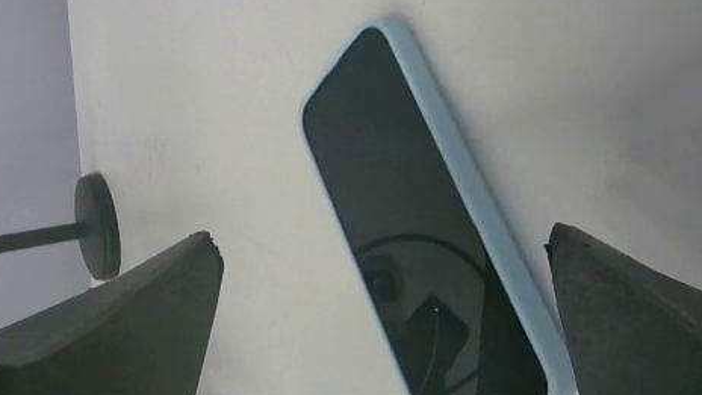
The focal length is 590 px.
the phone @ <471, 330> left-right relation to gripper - Right.
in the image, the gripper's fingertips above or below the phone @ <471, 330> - Above.
